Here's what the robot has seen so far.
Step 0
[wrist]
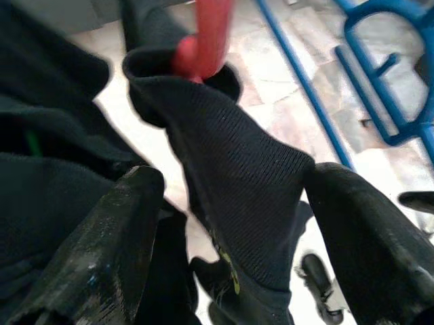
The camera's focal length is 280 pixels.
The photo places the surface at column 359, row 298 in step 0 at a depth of 6.8 cm.
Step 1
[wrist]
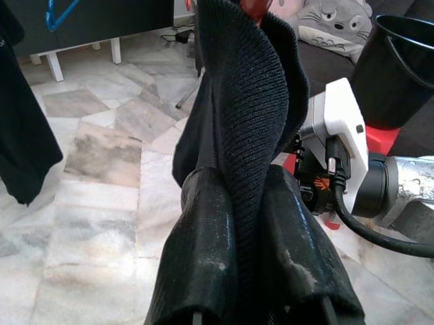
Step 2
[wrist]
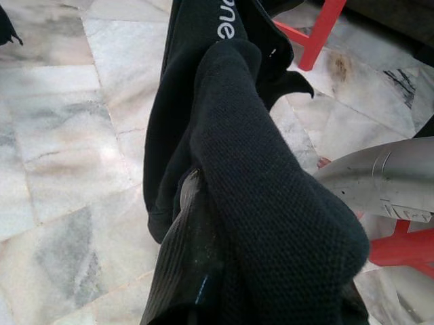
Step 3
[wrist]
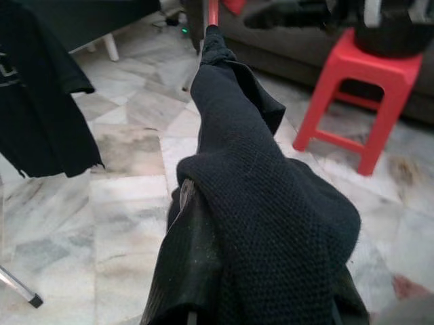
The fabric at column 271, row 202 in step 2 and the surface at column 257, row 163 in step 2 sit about 0.9 cm from each other.
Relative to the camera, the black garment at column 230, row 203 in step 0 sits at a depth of 10.3 cm.
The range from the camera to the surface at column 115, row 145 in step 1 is 122.6 cm.
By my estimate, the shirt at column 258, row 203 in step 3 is 5.9 cm from the camera.
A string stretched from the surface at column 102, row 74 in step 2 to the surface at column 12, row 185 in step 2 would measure 44.4 cm.
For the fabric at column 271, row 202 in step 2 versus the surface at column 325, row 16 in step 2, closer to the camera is the fabric at column 271, row 202 in step 2.
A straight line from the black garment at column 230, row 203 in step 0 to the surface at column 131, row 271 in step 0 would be 4.6 cm long.
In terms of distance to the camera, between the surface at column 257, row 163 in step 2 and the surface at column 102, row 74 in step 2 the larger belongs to the surface at column 102, row 74 in step 2.
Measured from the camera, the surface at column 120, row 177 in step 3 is 109.8 cm away.
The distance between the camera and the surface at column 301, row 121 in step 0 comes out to 89.5 cm.
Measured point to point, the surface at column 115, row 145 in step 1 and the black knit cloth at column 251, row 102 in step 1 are 125.0 cm apart.
